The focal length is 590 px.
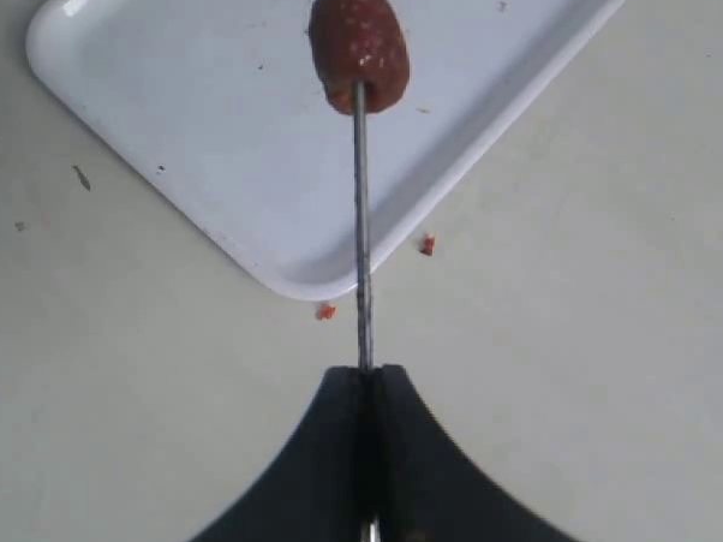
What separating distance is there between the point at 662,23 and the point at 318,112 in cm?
16.7

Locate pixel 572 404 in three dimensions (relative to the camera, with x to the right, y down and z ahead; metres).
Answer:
(0.081, 0.051, 0.234)

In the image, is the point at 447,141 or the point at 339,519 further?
the point at 447,141

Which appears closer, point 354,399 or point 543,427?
point 354,399

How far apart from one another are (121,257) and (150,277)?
0.050 feet

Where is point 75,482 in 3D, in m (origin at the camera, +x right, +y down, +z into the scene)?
(-0.107, 0.078, 0.225)

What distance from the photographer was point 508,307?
24.3cm

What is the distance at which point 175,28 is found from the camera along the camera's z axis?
27.2 centimetres

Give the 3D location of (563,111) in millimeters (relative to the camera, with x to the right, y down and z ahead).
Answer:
(91, -72, 265)

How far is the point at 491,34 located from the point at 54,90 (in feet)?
0.652

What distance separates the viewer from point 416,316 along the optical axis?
24.1cm

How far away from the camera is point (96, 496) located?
0.734 ft

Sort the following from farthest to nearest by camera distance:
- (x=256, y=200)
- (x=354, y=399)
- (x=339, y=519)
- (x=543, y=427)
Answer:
(x=256, y=200) > (x=543, y=427) > (x=354, y=399) > (x=339, y=519)

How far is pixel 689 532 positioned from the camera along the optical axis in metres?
0.223

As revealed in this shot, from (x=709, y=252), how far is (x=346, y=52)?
0.207 m

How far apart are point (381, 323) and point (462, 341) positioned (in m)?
0.033

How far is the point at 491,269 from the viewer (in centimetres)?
24.7

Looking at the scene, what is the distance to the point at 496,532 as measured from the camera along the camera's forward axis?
65mm

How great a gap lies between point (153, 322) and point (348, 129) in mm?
116

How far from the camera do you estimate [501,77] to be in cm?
26.7

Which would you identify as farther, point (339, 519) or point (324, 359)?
point (324, 359)

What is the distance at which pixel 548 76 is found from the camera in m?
0.263

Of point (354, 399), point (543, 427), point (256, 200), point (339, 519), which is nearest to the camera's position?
point (339, 519)
